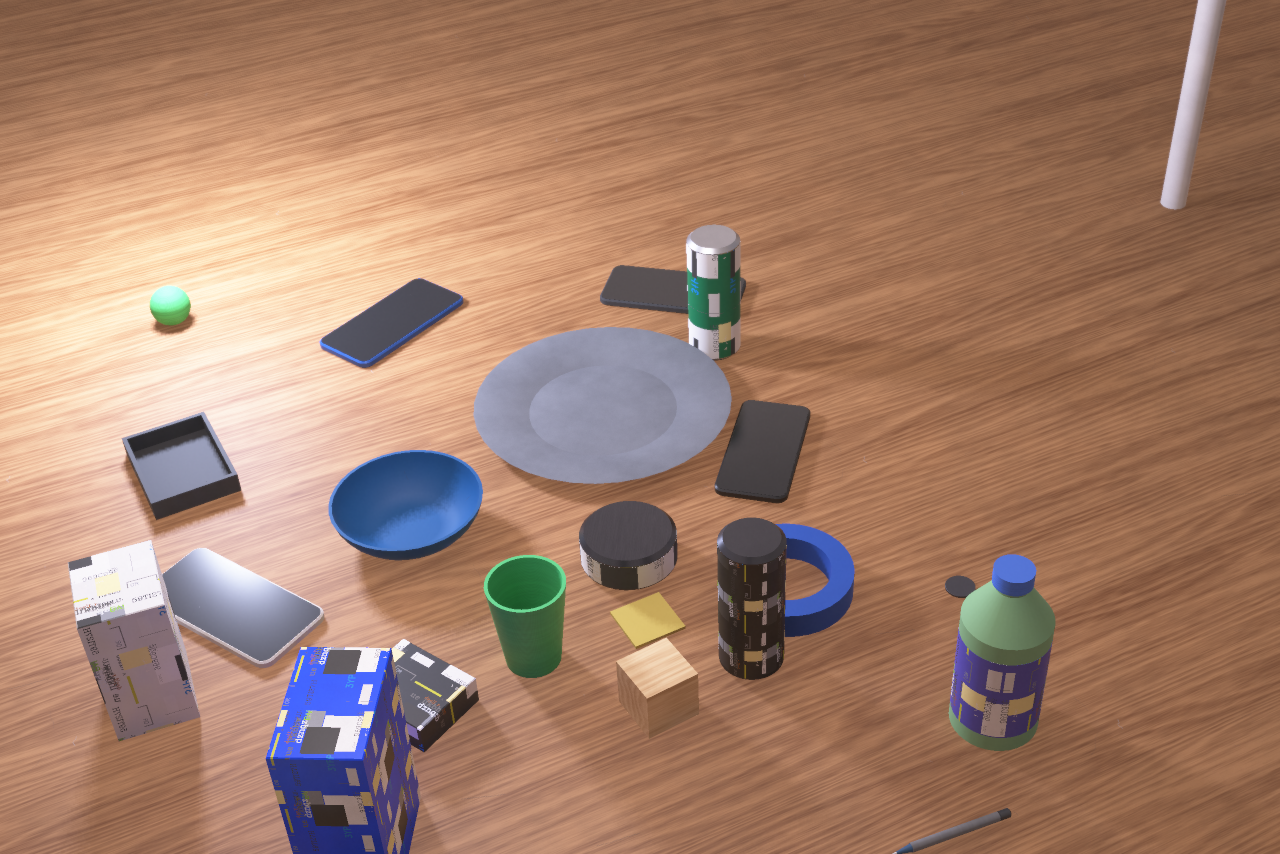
point 259,753 camera range: 122 cm
farther from viewpoint the pen at pixel 955,831 vs the ball at pixel 170,305: The ball
distance from the ball at pixel 170,305 to the bowl at pixel 406,504: 42 cm
depth reading for the bowl at pixel 406,504: 144 cm
